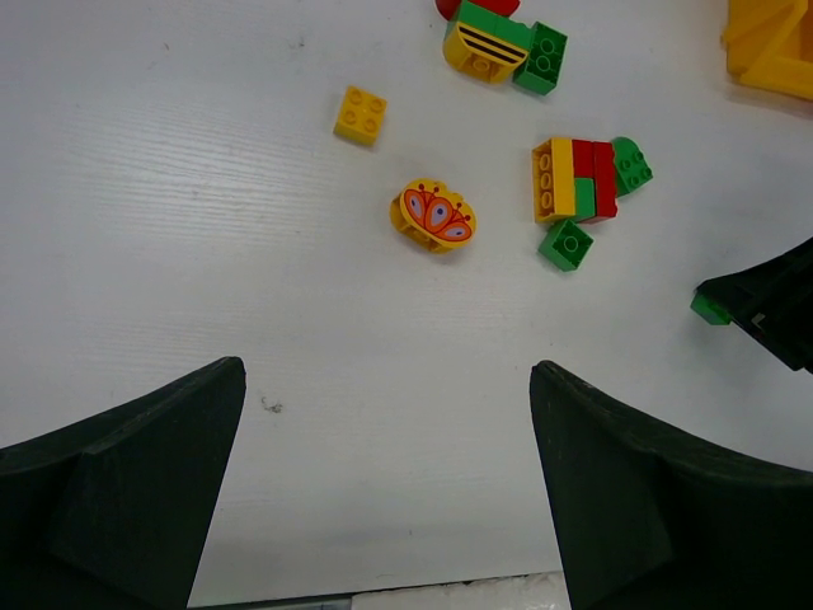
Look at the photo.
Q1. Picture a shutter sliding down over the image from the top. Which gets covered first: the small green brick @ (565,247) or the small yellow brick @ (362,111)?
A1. the small yellow brick

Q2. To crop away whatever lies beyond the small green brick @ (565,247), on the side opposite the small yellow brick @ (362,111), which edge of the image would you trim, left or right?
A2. right

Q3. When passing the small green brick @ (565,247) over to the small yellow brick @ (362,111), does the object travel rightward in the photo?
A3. no

